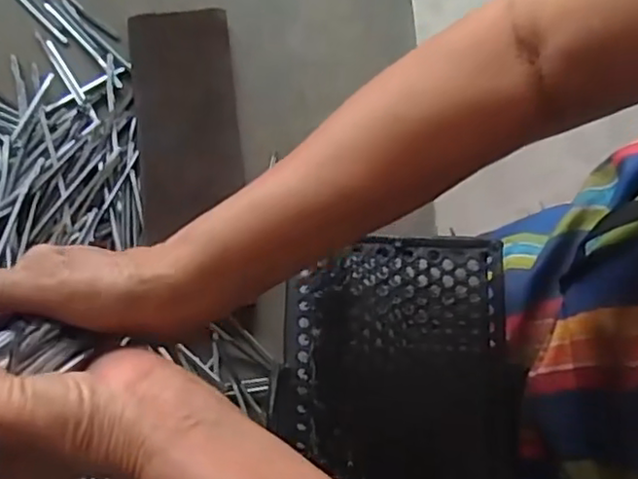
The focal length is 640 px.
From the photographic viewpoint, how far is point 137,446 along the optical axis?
10.91 inches

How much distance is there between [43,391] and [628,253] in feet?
1.139

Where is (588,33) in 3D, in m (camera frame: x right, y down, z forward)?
(0.116, -0.090, 0.290)

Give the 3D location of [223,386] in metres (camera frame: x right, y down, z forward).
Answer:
(-0.076, 0.114, 0.493)

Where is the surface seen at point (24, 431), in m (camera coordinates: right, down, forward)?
(-0.129, 0.084, 0.273)

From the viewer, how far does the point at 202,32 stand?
545 millimetres

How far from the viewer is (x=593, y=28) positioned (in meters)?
0.288

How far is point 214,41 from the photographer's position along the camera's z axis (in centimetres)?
54.7

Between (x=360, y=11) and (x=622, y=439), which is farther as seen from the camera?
(x=360, y=11)

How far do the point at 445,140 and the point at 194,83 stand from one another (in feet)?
0.886

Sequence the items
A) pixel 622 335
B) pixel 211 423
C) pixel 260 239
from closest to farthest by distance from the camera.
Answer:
pixel 211 423 → pixel 260 239 → pixel 622 335

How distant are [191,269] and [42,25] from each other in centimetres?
35.2

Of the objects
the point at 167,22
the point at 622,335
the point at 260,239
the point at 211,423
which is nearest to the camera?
the point at 211,423

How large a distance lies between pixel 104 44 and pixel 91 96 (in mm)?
49

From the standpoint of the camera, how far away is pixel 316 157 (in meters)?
0.330

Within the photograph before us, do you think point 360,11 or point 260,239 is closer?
point 260,239

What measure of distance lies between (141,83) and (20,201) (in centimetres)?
13.7

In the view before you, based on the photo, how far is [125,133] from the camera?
1.756 ft

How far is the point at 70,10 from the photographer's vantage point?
55.2cm

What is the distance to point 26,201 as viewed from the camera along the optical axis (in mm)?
507

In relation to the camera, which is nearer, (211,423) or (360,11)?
(211,423)

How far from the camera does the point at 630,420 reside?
15.67 inches

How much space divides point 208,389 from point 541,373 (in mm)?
288
